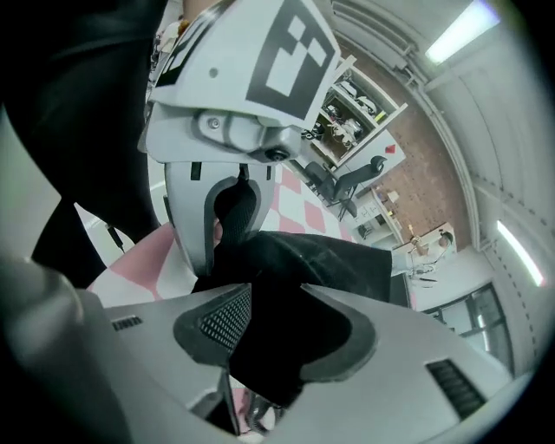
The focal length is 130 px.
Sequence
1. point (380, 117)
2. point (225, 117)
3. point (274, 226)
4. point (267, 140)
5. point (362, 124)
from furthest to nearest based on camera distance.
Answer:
point (362, 124)
point (380, 117)
point (274, 226)
point (267, 140)
point (225, 117)

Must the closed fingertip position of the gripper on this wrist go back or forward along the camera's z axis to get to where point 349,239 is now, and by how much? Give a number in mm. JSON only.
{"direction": "forward", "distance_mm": 272}

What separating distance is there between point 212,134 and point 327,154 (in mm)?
2310

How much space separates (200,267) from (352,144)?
7.744 feet

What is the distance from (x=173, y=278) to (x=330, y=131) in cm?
243.3

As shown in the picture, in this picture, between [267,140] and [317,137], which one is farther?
[317,137]

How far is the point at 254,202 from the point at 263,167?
0.036 m

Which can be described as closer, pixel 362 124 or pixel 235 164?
pixel 235 164

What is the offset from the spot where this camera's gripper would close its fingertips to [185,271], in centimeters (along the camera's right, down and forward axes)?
(-9.3, 0.4, 1.5)

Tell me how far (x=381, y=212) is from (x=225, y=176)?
2849 mm

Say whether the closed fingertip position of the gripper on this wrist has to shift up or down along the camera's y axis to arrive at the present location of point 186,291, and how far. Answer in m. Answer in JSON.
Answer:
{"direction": "down", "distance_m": 0.023}

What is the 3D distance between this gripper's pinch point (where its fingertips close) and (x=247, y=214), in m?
0.069

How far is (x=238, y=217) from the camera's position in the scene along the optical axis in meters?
0.137

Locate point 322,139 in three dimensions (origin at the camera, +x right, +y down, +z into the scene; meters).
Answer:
(0.796, -1.404, 1.994)

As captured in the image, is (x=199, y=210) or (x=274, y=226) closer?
(x=199, y=210)

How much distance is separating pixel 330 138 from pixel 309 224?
7.534ft

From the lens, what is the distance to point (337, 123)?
1.652 metres

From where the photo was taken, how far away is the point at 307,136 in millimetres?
1928

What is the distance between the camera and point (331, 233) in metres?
0.335

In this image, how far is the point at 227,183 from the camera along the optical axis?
0.347ft

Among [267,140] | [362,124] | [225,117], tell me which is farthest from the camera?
[362,124]

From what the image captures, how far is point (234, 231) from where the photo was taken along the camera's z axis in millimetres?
138

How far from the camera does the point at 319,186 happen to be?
1.477 metres

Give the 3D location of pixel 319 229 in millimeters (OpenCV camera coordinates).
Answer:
(106, 23, 313)

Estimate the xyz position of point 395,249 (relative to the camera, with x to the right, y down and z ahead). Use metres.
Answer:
(2.904, 0.712, 2.523)

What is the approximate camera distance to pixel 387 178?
2.140 m

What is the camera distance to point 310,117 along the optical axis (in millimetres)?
92
